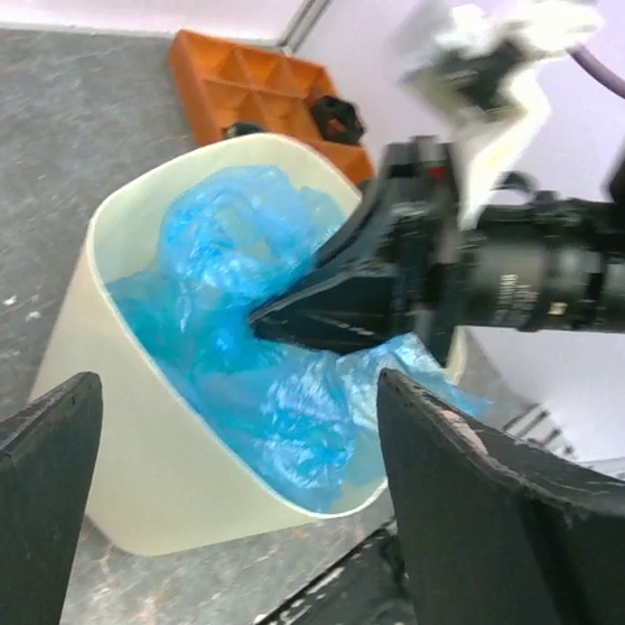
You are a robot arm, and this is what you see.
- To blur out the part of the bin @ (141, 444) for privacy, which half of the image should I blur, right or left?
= left
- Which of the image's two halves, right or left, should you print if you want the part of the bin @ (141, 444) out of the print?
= right
